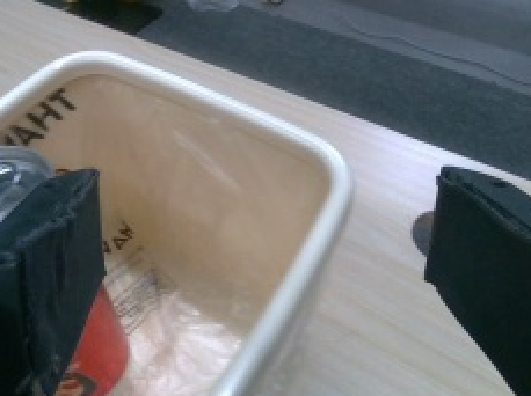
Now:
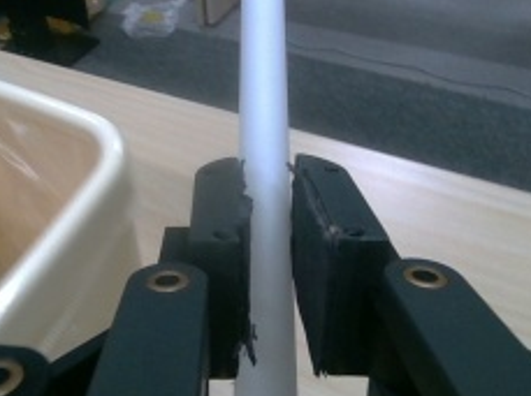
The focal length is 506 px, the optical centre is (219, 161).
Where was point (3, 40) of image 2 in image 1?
[68, 3]
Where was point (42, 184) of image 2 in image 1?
[229, 185]
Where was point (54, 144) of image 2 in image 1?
[259, 155]
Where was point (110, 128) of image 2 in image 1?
[334, 152]
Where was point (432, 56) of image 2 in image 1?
[500, 54]
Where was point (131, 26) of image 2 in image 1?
out of view
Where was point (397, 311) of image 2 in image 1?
on the gripper
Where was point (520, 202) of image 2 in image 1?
out of view
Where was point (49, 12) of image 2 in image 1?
out of view
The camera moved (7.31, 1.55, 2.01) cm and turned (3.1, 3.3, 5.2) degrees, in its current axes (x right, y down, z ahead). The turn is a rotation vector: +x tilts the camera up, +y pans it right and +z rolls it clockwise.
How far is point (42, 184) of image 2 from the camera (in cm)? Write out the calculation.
Same point in image 1: (229, 185)
Lens distortion: small
Corrected for the turn = (229, 185) rotated by (-3.1, -3.3, -5.2) degrees = (203, 213)
Parallax in x = 203 - 42 = 161 px
Pixels from centre = 203 - 219 = -16 px
Depth = (focal length * move right - pixels from centre * move ahead) / parallax = (506 * 7.31 - (-16) * 2.01) / 161 = (3698.86 - (-32.16)) / 161 = 3731.02 / 161 = 23.2 cm
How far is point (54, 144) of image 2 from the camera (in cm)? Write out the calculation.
Same point in image 1: (259, 155)
Lens distortion: small
Corrected for the turn = (259, 155) rotated by (-3.1, -3.3, -5.2) degrees = (230, 180)
Parallax in x = 230 - 54 = 176 px
Pixels from centre = 230 - 219 = 11 px
Depth = (focal length * move right - pixels from centre * move ahead) / parallax = (506 * 7.31 - 11 * 2.01) / 176 = (3698.86 - 22.11) / 176 = 3676.75 / 176 = 20.9 cm
